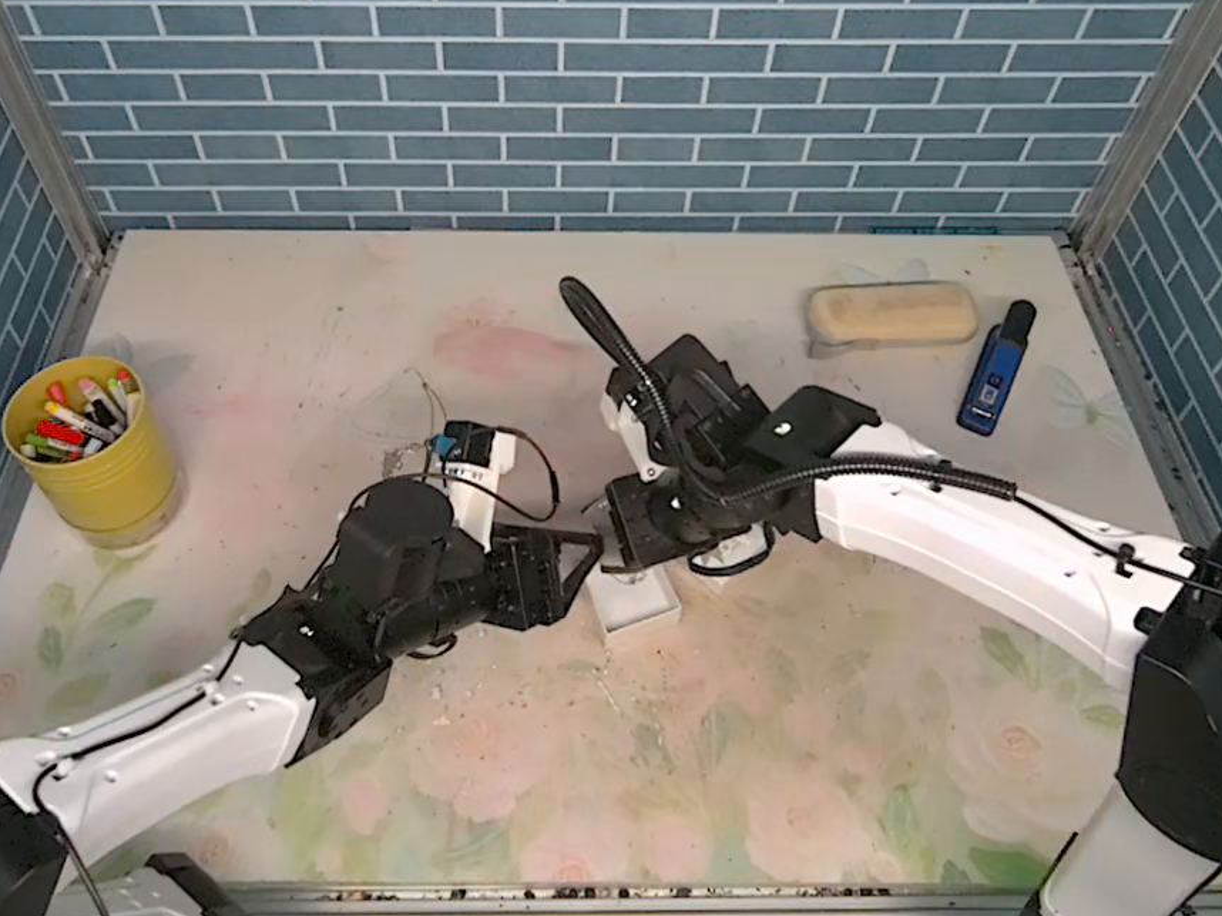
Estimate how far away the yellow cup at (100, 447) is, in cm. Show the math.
True span ≈ 19.3 cm
Opposite edges: (33, 361), (166, 533)
Span in pixels = √((166 - 33)² + (533 - 361)²) = 217 px
Focal length ≈ 1050 px
Distance = focal length × true span / span in pixels = 1050 × 19.3 / 217 = 93.4 cm
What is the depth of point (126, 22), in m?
1.047
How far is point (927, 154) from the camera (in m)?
1.192
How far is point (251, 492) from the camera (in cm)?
102.2
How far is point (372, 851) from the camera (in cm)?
81.3
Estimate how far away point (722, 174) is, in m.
1.212
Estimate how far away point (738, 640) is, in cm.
92.6
